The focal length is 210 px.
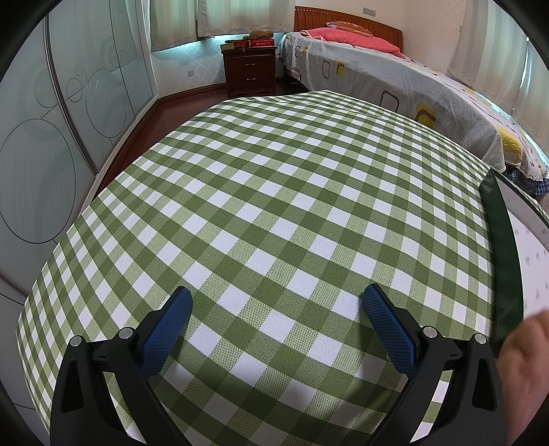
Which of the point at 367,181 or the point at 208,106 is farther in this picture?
the point at 208,106

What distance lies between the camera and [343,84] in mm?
801

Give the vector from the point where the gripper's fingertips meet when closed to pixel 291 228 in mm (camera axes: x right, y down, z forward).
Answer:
(10, -35, 10)

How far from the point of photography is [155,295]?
0.112 m

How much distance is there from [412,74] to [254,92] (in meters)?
1.580

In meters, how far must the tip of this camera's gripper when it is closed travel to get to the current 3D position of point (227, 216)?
0.059

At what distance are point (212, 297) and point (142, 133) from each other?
1.814 metres

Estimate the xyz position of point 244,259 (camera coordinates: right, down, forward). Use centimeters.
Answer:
(-2.0, 1.8, 12.7)

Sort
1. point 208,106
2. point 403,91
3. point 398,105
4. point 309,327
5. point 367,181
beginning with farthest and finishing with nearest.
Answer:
1. point 208,106
2. point 398,105
3. point 403,91
4. point 367,181
5. point 309,327

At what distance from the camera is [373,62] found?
1.849ft

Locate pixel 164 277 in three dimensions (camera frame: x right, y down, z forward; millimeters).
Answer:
(-72, 31, 119)

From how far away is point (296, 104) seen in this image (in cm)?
27.7

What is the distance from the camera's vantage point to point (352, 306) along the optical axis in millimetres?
109

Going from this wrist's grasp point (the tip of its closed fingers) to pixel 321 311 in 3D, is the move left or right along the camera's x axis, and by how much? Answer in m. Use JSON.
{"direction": "right", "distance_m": 0.025}

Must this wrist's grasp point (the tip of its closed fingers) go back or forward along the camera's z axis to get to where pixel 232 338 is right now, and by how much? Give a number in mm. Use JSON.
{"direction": "back", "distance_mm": 31}

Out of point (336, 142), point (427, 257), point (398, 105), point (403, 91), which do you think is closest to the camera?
point (427, 257)

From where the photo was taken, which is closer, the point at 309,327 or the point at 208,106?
the point at 309,327

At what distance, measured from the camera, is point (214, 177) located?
0.567ft

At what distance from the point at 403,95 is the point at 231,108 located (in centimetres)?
58.9

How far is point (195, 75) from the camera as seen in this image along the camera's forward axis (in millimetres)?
1612

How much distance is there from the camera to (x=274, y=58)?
138.4 centimetres

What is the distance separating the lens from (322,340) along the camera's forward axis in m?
0.098

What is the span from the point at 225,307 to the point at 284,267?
0.137 ft

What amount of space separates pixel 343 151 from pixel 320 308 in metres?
0.158

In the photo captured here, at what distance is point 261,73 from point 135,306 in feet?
6.546

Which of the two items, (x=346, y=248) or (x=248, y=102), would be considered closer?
(x=346, y=248)

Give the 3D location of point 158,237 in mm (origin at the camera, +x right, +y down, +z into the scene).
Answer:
(-87, 6, 137)
